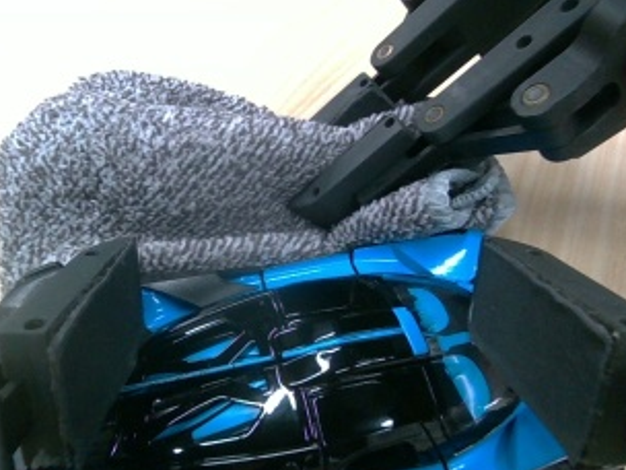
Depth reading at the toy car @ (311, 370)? Approx. 3.8 inches.
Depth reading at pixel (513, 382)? Approx. 3.2 inches.
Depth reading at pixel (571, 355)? Approx. 2.7 inches.
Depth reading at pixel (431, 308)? Approx. 4.4 inches.
